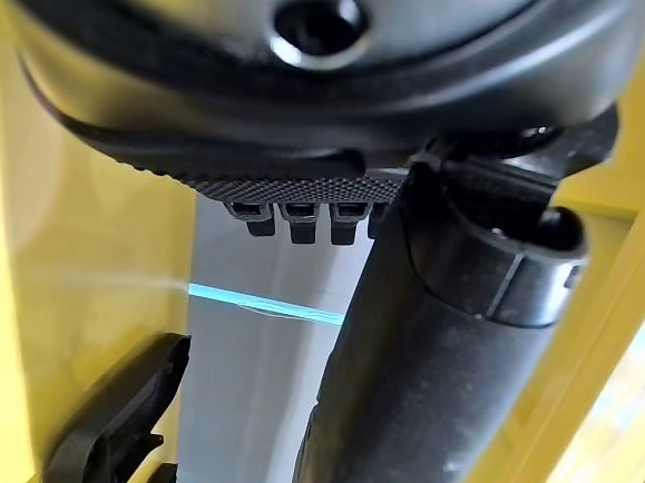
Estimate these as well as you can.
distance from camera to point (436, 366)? 6.4 centimetres
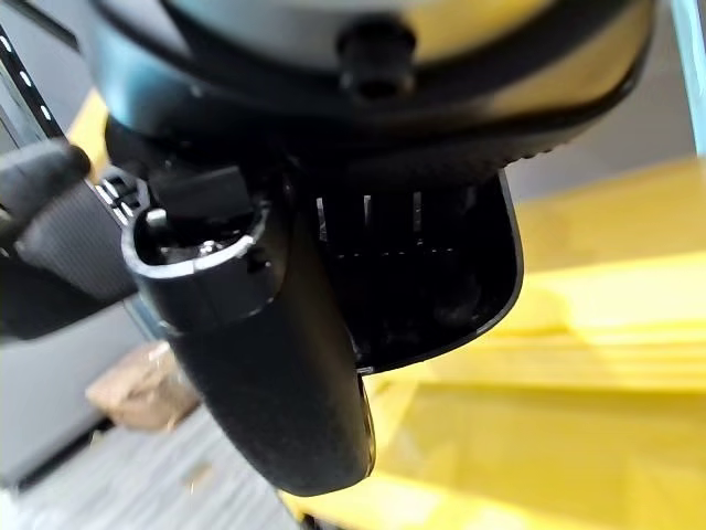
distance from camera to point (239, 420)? 7.3 centimetres
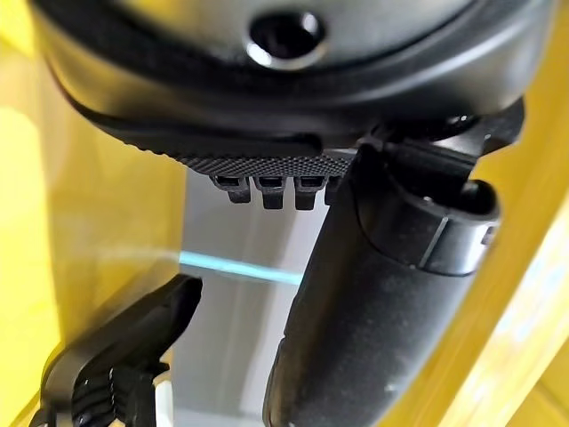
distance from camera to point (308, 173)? 10.2 centimetres
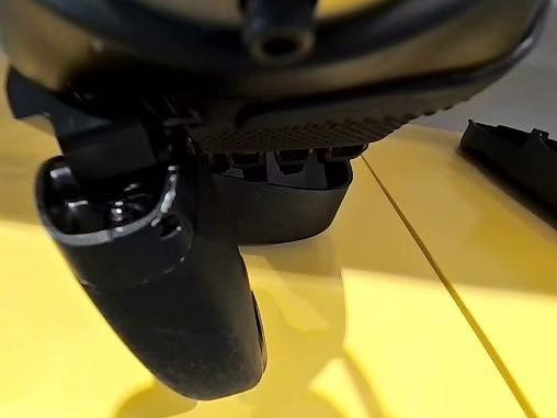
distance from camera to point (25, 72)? 5.4 centimetres
